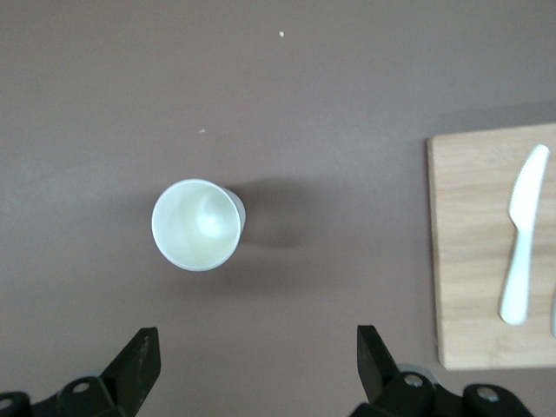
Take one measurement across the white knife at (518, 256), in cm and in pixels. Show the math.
Real size: about 17.3 cm
Opposite edges: (509, 324), (533, 148)
Apparent size = sqrt((533 - 509)^2 + (324 - 148)^2) = 178 px
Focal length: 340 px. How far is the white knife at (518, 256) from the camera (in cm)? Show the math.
Depth = focal length * real size / apparent size = 340 * 17.3 / 178 = 33.0 cm
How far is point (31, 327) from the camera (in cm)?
38.9
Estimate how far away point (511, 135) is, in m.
0.317
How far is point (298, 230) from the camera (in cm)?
35.4
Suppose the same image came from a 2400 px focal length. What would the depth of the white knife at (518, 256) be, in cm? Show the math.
Depth = focal length * real size / apparent size = 2400 * 17.3 / 178 = 233.3 cm
